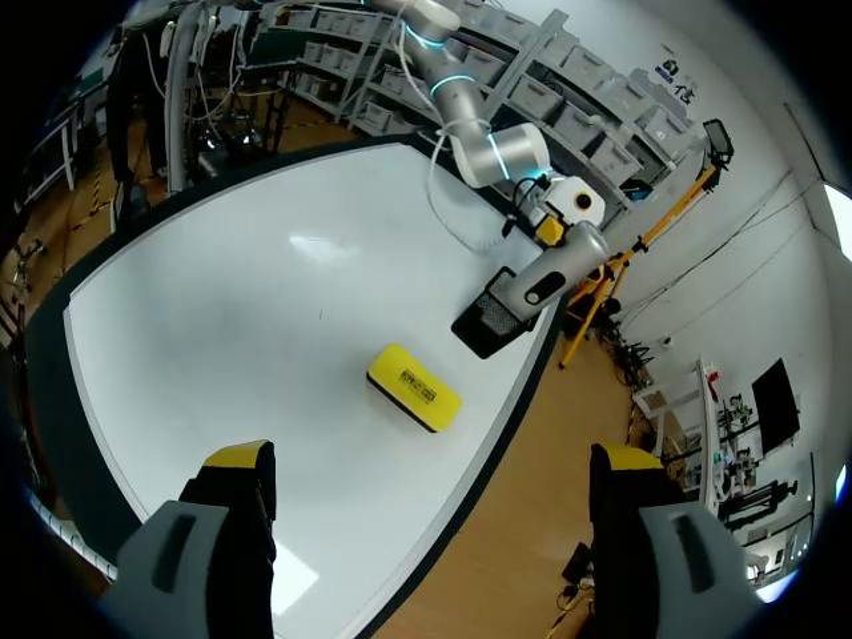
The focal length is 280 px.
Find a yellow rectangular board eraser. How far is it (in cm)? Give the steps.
Pixel: (430, 402)
Endpoints: (378, 357), (452, 421)
Size in pixels = √((452 − 378)² + (421 − 357)²) = 98 px
Real size ≈ 10.9 cm
Depth = focal length × real size ÷ size in pixels = 280 × 10.9 ÷ 98 = 31.1 cm
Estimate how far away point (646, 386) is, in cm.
215.4
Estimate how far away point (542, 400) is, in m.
1.489
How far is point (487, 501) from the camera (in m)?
1.062
